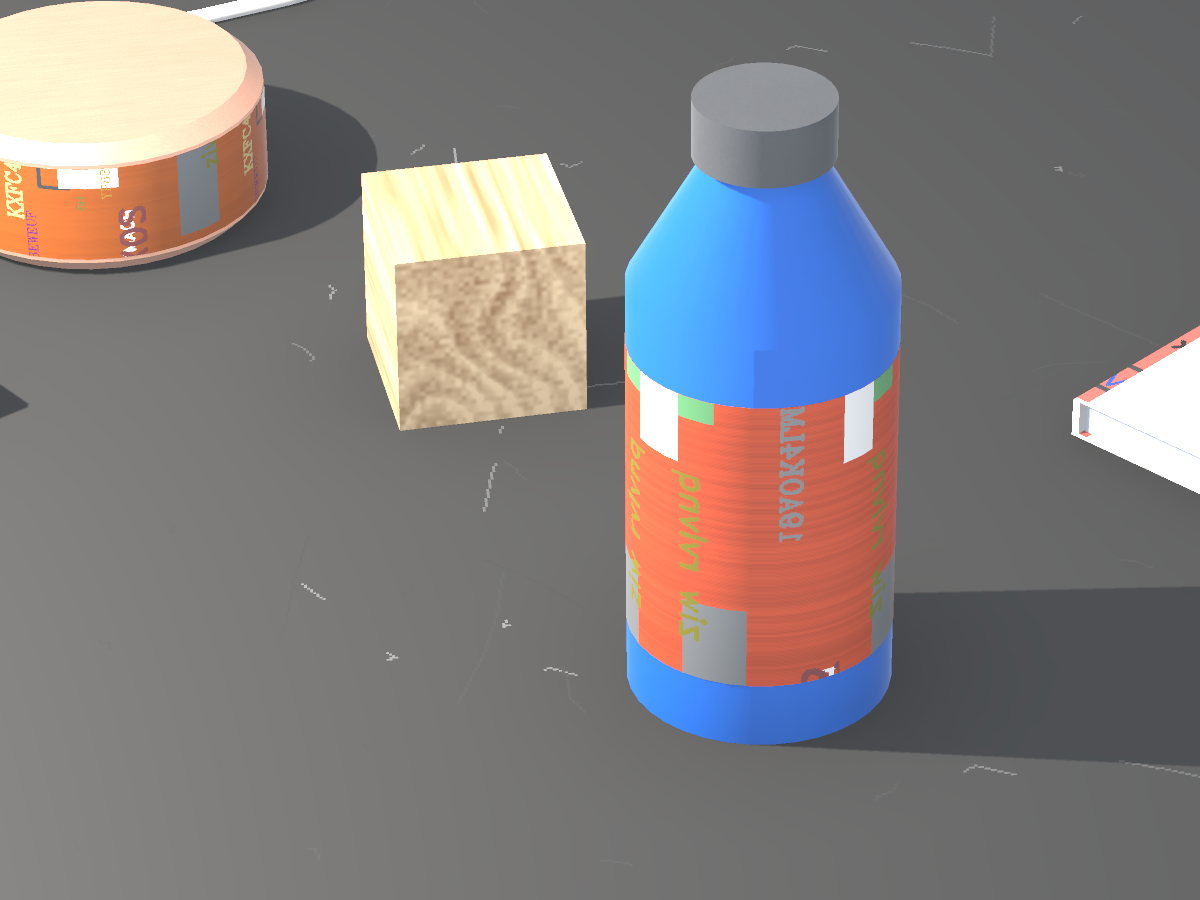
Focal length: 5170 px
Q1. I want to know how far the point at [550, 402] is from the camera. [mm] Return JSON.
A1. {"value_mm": 1211}

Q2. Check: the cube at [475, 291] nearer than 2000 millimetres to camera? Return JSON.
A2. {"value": true}

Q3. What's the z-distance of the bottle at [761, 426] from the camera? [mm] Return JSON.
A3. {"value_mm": 1055}

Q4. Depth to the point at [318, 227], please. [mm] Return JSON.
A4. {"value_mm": 1289}

